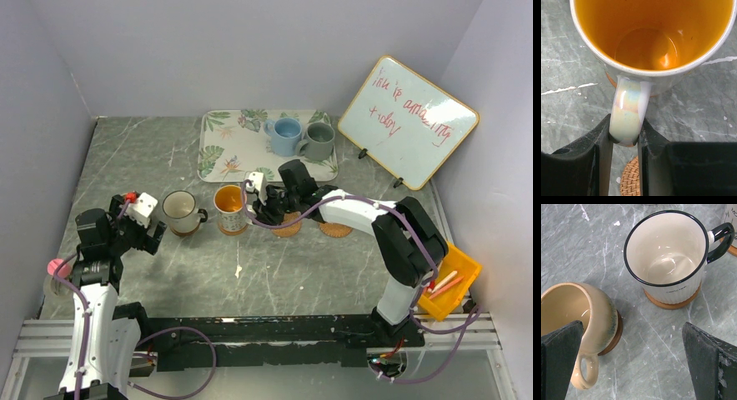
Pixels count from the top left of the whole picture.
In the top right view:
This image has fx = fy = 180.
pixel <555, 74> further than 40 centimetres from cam No
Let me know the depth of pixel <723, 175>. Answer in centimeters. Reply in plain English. 3.2 centimetres from the camera.
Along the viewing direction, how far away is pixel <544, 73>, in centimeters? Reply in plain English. 21.5 centimetres, roughly.
